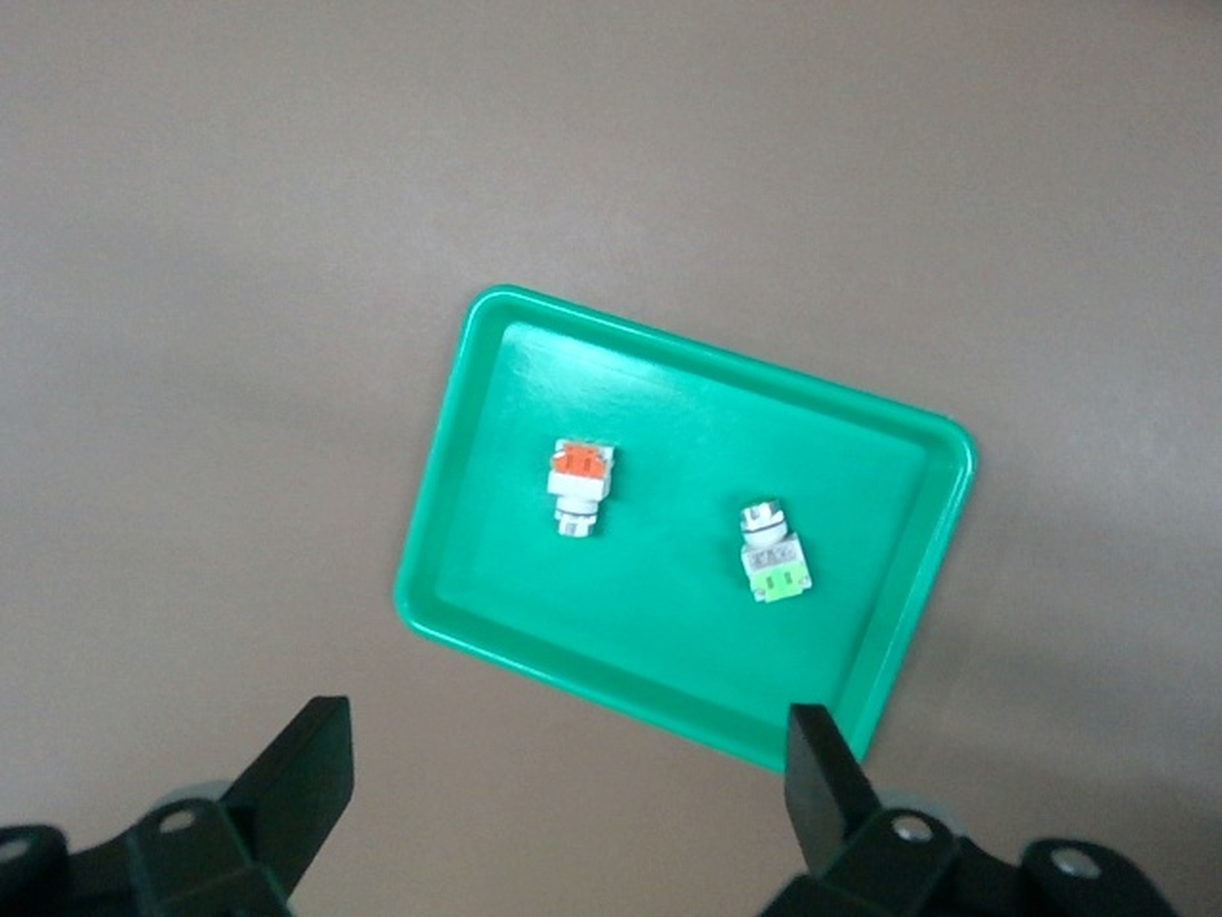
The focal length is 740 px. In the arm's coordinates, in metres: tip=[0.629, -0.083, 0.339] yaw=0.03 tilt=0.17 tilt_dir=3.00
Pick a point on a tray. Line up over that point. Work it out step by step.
Tray: at (480, 595)
Where the gripper would land: (689, 527)
Offset right in the picture ≈ -0.153 m
Offset up in the picture ≈ -0.051 m
Picture right, in the arm's axes = (cos(yaw), sin(yaw)) = (cos(0.03), sin(0.03)) = (1.000, 0.030)
Picture up, in the arm's axes = (-sin(yaw), cos(yaw)) = (-0.030, 1.000)
Move = offset right × picture right + offset up × picture up = -0.153 × (1.000, 0.030) + (-0.051) × (-0.030, 1.000) = (-0.151, -0.056) m
New position = tip + move = (0.629, -0.083) + (-0.151, -0.056) = (0.478, -0.139) m
Length of the move = √((-0.151)² + (-0.056)²) = 0.161 m
Already lined up (within 0.02 m)? 0.161 ≥ 0.02, so no
